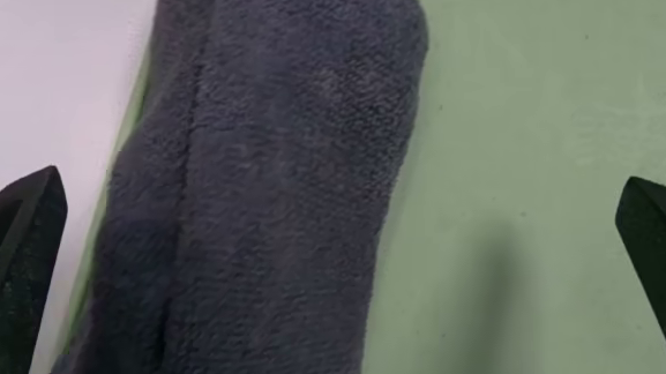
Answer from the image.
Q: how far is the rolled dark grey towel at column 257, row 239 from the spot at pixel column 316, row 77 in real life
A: 1.2 inches.
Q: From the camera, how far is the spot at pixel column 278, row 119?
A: 5.0 inches.
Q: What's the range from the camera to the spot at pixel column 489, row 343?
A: 6.8 inches.
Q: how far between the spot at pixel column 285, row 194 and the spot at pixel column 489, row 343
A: 2.8 inches.
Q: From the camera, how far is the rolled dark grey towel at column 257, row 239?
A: 5.0 inches.
